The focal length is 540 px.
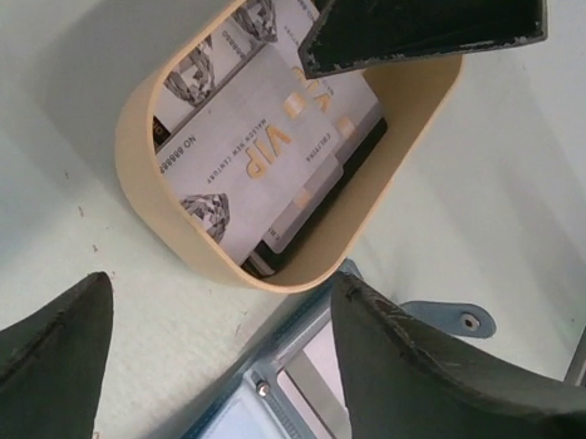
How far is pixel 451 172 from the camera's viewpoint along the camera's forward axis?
33.9 cm

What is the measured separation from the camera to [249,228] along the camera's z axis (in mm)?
215

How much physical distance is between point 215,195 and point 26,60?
0.09m

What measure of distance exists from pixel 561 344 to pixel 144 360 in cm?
31.3

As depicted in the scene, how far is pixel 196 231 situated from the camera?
184 millimetres

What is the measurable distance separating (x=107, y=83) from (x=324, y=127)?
0.316 ft

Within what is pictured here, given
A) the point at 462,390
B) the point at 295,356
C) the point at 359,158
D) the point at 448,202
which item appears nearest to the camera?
the point at 462,390

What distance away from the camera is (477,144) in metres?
0.36

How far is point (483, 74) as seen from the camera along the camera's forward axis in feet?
1.20

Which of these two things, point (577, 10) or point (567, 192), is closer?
point (567, 192)

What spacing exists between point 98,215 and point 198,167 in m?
0.04

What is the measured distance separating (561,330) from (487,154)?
0.462ft

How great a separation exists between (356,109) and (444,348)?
18.3 cm

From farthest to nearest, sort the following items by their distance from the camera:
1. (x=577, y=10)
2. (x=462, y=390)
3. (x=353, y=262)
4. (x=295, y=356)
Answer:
(x=577, y=10) > (x=353, y=262) > (x=295, y=356) > (x=462, y=390)

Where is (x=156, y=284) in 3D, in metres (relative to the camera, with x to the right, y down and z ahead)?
(-0.056, 0.026, 0.214)

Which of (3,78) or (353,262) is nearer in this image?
(3,78)

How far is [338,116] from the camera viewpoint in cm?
25.2

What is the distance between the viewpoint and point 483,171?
1.179 feet

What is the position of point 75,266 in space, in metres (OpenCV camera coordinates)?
(-0.082, 0.018, 0.194)

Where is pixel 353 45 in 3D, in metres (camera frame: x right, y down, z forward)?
(0.021, -0.062, 0.195)

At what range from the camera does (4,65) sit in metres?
0.18

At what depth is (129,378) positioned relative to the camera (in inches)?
8.05

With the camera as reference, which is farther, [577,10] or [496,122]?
[577,10]
